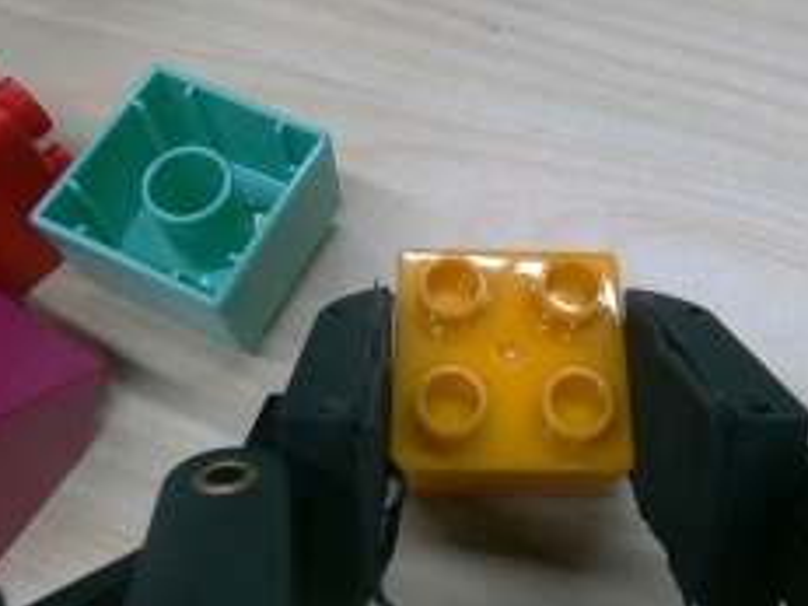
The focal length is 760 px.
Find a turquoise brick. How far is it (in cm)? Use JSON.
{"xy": [190, 208], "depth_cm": 12.0}
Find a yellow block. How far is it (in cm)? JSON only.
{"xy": [508, 341], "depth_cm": 9.5}
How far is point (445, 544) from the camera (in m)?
0.111
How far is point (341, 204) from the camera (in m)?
0.135
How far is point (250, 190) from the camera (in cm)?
13.0
